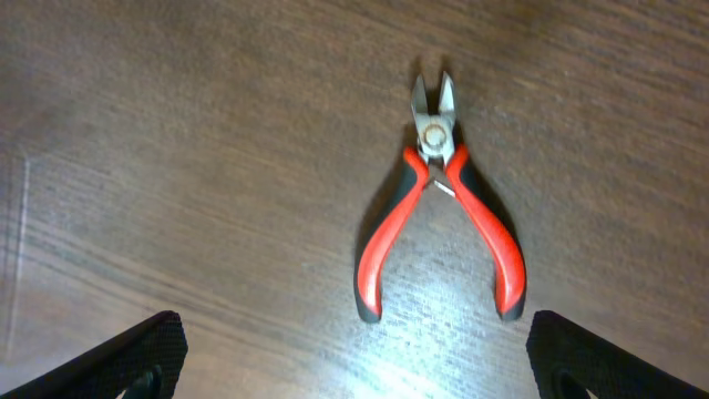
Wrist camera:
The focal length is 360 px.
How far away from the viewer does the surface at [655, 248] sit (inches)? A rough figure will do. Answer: 6 in
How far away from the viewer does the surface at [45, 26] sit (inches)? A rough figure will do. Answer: 6 in
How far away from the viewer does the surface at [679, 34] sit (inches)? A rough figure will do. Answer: 5 in
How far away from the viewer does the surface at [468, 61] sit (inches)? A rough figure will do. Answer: 5 in
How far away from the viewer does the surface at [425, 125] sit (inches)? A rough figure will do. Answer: 5 in
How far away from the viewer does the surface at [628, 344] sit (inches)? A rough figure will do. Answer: 7 in
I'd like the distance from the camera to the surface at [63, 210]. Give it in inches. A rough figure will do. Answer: 7 in
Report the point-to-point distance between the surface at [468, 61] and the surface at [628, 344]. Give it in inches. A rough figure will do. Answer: 6 in
